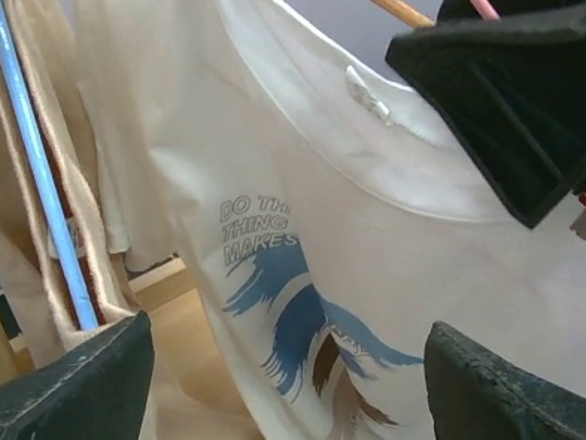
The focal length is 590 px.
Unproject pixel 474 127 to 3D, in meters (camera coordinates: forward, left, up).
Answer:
(0.189, -0.058, 0.029)

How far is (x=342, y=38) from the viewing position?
2.390 feet

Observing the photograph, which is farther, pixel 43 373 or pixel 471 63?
pixel 471 63

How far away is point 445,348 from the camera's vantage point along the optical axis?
0.13 m

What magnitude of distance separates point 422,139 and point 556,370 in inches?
4.18

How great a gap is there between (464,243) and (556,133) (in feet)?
0.19

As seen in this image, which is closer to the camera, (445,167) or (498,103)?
(498,103)

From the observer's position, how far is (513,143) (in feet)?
0.60

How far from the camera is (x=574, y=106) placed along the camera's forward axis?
0.535 ft

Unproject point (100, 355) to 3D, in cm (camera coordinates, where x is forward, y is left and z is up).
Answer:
(11.1, 3.7, -2.6)

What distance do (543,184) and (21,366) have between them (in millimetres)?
227

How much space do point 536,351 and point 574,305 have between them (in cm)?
2.7

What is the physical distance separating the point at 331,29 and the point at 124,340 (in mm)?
639

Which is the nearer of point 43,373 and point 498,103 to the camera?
point 43,373

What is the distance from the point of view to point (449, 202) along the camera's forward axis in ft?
0.70

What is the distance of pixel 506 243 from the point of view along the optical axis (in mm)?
211

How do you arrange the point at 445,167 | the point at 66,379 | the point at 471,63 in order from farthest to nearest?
1. the point at 445,167
2. the point at 471,63
3. the point at 66,379

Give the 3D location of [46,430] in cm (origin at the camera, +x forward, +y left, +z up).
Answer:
(8.5, 3.7, -3.1)

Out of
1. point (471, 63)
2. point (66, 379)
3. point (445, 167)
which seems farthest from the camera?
point (445, 167)

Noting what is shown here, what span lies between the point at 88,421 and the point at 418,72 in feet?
0.47

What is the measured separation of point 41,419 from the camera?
8.3 centimetres

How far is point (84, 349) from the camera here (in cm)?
11.5

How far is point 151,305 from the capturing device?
0.60 meters
